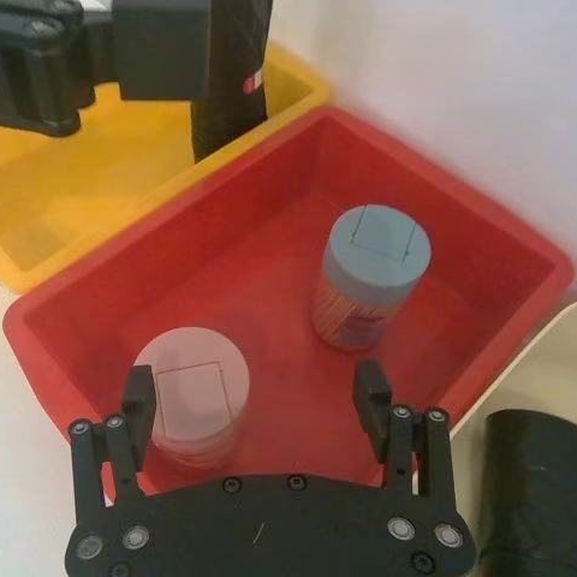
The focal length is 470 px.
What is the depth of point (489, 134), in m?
0.262
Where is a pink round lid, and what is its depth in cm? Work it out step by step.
Position in the image: (200, 367)
Edge pixels: (182, 328), (209, 440)
Apparent size = sqrt((209 - 182)^2 + (440 - 328)^2) = 115 px
Real size ≈ 4.9 cm
Distance = focal length * real size / apparent size = 470 * 4.9 / 115 = 20.0 cm
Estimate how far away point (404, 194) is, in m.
0.293
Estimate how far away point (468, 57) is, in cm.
24.8
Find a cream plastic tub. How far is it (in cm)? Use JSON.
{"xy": [563, 375], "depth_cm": 27.0}
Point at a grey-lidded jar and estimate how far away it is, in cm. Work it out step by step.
Position in the image: (379, 249)
Edge pixels: (325, 251), (403, 301)
Apparent size = sqrt((403 - 325)^2 + (301 - 251)^2) = 93 px
Real size ≈ 4.6 cm
Distance = focal length * real size / apparent size = 470 * 4.6 / 93 = 23.2 cm
